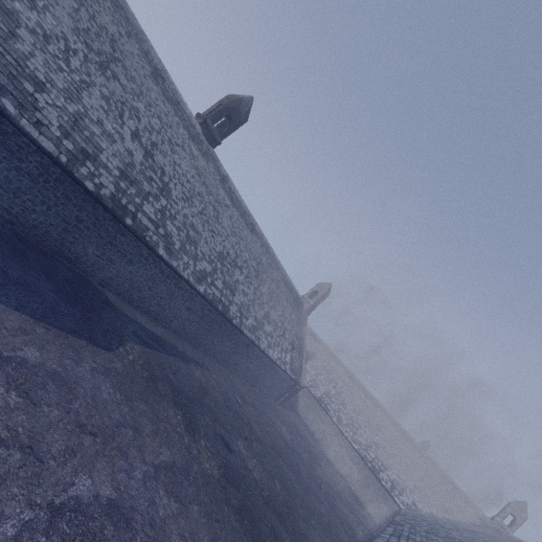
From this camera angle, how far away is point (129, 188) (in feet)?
43.0

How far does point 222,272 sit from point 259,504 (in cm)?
1210

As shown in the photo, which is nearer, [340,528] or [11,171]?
[11,171]

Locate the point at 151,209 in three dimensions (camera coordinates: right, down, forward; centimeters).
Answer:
(-552, -285, 1421)

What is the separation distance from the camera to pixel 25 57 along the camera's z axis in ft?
31.7

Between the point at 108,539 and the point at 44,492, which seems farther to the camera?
the point at 108,539

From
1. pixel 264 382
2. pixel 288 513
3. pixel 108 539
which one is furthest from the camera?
pixel 264 382

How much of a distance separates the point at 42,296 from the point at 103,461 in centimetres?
545

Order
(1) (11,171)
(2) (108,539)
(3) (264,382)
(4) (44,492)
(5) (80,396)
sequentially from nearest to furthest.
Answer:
(4) (44,492) → (2) (108,539) → (5) (80,396) → (1) (11,171) → (3) (264,382)

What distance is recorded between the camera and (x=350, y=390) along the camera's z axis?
140ft

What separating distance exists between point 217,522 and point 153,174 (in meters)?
13.8

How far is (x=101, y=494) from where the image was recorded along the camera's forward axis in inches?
249

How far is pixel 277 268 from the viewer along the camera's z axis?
2909cm

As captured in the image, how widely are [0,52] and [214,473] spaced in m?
14.9

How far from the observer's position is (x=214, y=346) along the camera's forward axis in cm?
2081

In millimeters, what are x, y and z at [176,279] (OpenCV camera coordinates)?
(-4906, 434, 15954)

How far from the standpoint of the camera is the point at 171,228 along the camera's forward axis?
15425 millimetres

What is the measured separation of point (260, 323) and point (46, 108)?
1828 cm

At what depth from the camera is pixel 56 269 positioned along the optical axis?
37.6ft

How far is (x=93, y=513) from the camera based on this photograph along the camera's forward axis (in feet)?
19.3

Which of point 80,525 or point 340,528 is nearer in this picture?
point 80,525

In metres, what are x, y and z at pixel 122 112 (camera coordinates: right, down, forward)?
(-6.38, -6.79, 13.15)

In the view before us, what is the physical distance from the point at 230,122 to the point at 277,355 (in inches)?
737
